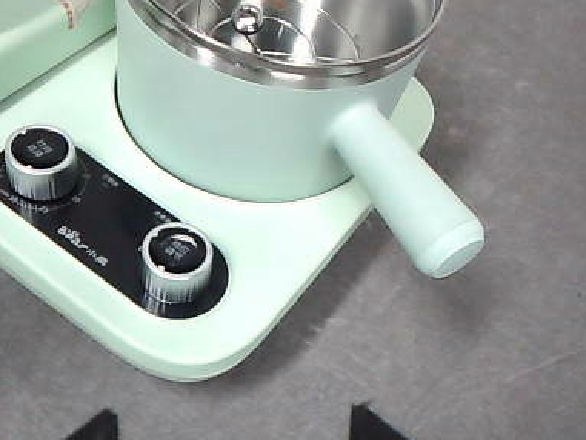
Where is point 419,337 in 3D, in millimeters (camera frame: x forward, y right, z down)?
(401, 72, 68)

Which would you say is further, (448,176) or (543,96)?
(543,96)

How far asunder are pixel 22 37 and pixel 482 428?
31.6 cm

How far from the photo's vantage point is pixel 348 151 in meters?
0.323

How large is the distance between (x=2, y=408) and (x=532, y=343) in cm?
29.6

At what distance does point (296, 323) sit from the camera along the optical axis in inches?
15.30

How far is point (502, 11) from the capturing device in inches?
24.16

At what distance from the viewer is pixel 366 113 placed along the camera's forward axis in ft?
1.056

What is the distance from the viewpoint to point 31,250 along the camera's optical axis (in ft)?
1.035

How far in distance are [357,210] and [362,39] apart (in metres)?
0.090

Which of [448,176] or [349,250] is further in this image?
[448,176]

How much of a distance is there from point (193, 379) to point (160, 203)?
0.302ft

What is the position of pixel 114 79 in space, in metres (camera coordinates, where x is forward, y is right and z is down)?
(0.391, -0.101, -0.080)

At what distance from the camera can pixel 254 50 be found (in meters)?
0.386

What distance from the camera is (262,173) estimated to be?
1.126ft

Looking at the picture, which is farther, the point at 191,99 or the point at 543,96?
the point at 543,96

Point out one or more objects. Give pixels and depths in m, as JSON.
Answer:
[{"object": "steamer", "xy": [236, 116], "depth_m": 0.314}]

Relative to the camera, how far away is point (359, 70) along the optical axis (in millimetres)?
306
